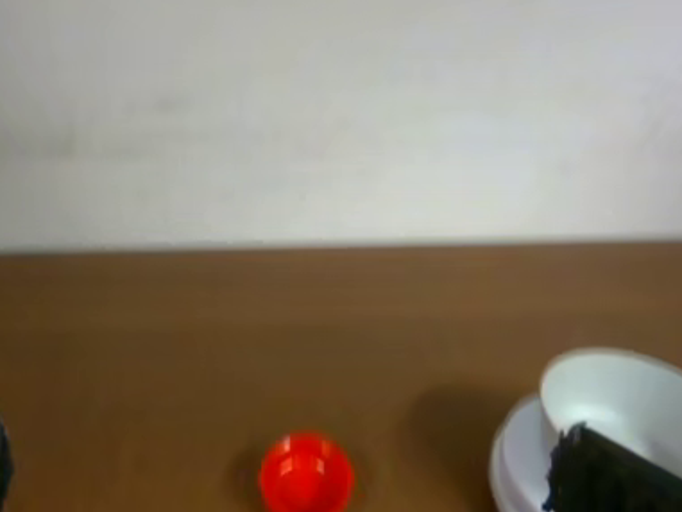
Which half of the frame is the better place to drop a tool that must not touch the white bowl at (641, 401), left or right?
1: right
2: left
2
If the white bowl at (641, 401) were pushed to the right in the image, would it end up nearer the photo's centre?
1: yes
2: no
2
